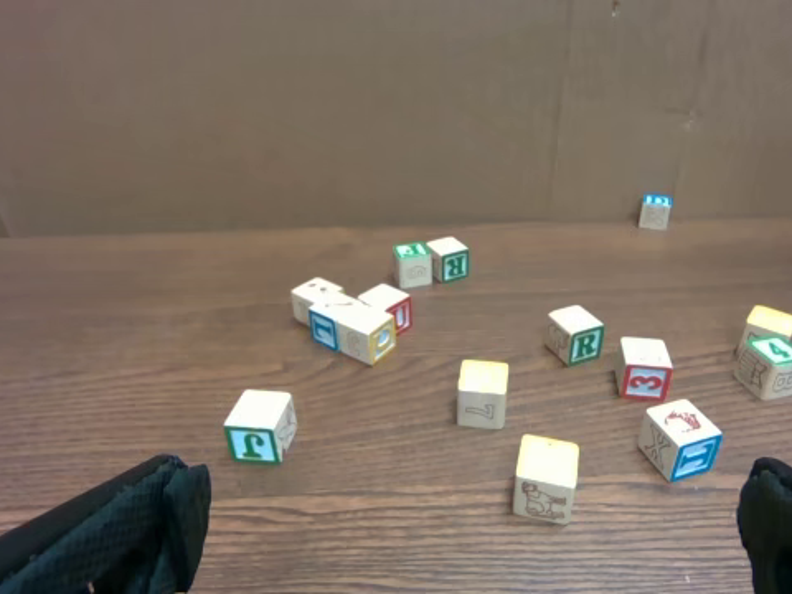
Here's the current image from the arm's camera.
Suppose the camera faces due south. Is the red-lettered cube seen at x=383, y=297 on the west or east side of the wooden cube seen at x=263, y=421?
West.
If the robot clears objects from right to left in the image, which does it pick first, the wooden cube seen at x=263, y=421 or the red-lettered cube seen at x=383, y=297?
The red-lettered cube.
